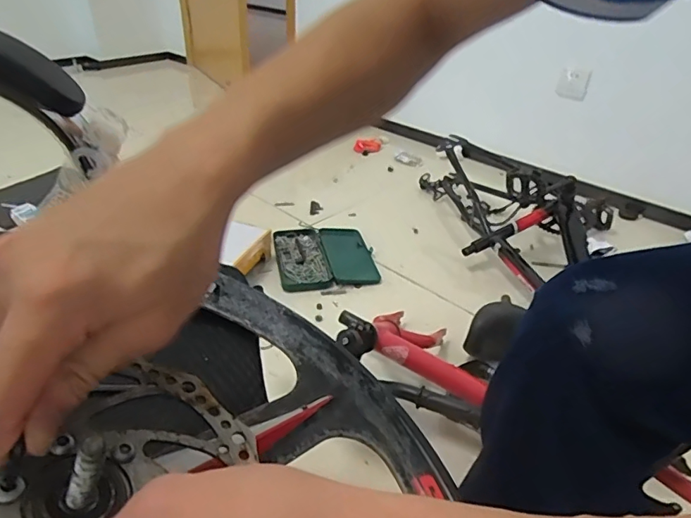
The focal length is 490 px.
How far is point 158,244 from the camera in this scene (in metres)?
0.19

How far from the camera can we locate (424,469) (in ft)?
1.01

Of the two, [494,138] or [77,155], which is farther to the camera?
[494,138]

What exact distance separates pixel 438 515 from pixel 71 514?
0.436ft

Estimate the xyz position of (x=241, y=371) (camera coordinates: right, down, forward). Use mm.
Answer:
(-70, 76, 327)

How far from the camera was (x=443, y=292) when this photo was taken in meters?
1.29

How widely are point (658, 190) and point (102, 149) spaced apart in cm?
155.7

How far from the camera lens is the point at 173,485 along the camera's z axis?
15.0 centimetres

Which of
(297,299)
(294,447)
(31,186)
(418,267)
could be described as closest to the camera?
(294,447)

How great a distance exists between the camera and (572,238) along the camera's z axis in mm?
1282

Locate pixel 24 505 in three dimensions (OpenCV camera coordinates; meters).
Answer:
(-0.115, 0.088, 0.172)

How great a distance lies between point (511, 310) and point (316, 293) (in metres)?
0.43

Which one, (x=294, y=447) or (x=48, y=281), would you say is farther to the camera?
(x=294, y=447)

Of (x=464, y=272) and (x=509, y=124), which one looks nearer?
(x=464, y=272)

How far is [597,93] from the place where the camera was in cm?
147.8

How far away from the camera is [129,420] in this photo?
21.8 centimetres

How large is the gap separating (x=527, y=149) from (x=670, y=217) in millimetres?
446

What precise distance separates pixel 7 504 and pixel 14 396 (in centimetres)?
4.7

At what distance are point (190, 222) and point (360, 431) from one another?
0.19 metres

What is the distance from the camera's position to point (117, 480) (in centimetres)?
19.4

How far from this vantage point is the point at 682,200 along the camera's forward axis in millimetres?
1437

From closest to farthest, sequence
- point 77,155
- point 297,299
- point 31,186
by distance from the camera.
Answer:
point 77,155
point 297,299
point 31,186

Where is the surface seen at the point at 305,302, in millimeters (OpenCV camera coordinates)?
(-93, 99, 1124)
